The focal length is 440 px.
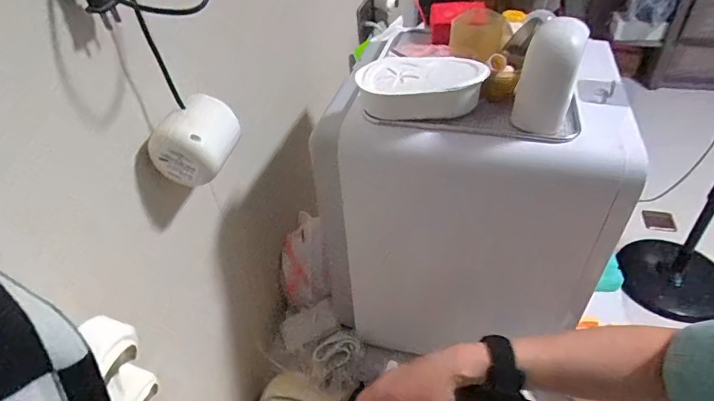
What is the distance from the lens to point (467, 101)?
0.453 meters

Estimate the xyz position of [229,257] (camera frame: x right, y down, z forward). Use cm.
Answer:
(-21.8, 9.8, 75.7)

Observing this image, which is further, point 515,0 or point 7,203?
point 515,0

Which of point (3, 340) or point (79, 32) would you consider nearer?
point (3, 340)

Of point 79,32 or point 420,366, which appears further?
point 420,366

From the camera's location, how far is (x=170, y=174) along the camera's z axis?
1.441ft

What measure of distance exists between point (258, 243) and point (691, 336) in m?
0.610

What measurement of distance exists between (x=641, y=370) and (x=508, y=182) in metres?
0.215

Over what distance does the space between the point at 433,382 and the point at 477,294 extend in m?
0.205

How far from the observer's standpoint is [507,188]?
0.490m

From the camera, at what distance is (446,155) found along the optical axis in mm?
470

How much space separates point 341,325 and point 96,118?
0.528 meters

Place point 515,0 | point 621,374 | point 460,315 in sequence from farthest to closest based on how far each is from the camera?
point 515,0 > point 460,315 > point 621,374

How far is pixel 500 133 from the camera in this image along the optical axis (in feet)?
1.493

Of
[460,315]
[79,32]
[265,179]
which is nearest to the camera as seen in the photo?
[79,32]

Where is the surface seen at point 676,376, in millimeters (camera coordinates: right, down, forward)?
(282, 155, 389)

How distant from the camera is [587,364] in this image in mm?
419

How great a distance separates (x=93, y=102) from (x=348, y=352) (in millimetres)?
500

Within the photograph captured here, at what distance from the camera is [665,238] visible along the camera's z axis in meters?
1.780

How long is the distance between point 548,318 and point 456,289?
12.7cm

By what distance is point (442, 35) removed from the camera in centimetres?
60.8

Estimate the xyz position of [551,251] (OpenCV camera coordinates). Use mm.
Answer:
(238, 62, 541)

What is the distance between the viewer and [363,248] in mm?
602
